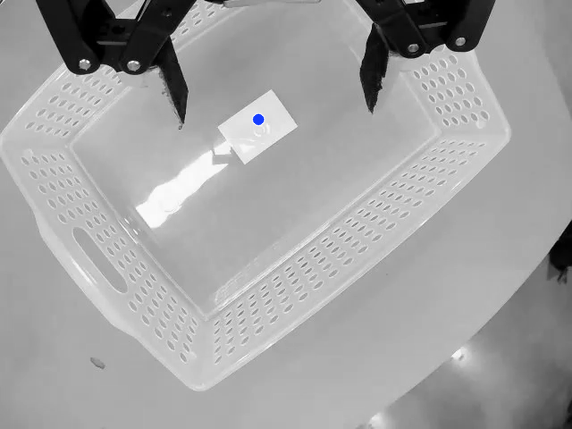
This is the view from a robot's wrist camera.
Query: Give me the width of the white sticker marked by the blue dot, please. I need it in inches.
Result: Roughly 1.4 inches.
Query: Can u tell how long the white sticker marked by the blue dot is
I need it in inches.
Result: That's around 2.0 inches.
